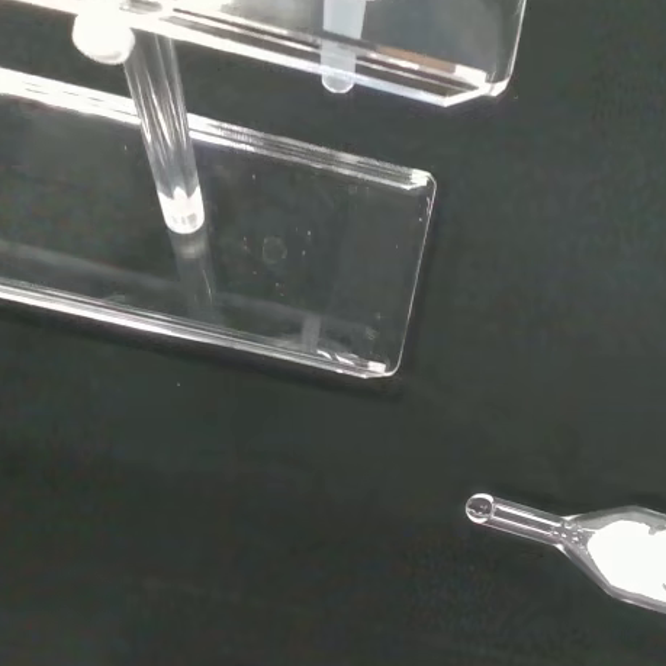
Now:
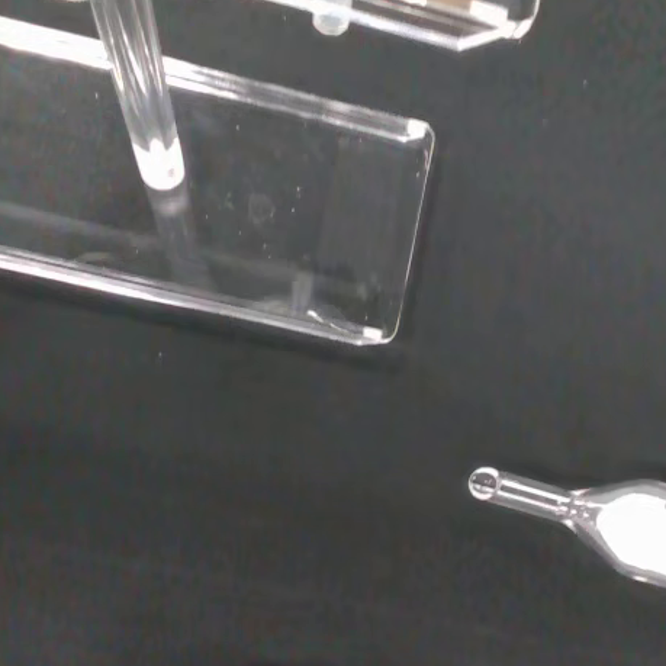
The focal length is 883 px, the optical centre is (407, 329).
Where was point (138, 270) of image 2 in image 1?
[159, 308]
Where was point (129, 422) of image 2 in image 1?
[148, 448]
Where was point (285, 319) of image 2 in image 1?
[295, 354]
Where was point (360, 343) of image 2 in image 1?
[365, 375]
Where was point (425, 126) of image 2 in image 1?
[428, 176]
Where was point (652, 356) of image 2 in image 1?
[640, 390]
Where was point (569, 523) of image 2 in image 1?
[560, 546]
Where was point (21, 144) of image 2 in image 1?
[54, 191]
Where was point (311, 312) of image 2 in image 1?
[319, 347]
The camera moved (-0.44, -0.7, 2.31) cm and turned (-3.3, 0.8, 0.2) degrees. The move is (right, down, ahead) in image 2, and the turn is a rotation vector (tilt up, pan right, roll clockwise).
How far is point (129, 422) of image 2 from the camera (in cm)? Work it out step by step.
Same point in image 1: (148, 448)
Lens distortion: small
Corrected for the turn = (148, 448) rotated by (3.3, -0.8, -0.2) degrees = (137, 398)
Shift in y = 398 - 422 = -24 px
Pixels from centre = 398 - 329 = 69 px
Depth = (focal length * move down - pixels from centre * move ahead) / shift = (883 * (-0.7) - 69 * 2.31) / (-24) = (-618.1 - 159.39) / (-24) = -777.49 / (-24) = 32.4 cm
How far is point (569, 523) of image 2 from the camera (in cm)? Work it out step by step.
Same point in image 1: (560, 546)
Lens distortion: small
Corrected for the turn = (560, 546) rotated by (3.3, -0.8, -0.2) degrees = (546, 492)
Shift in y = 492 - 523 = -31 px
Pixels from centre = 492 - 329 = 163 px
Depth = (focal length * move down - pixels from centre * move ahead) / shift = (883 * (-0.7) - 163 * 2.31) / (-31) = (-618.1 - 376.53) / (-31) = -994.63 / (-31) = 32.1 cm
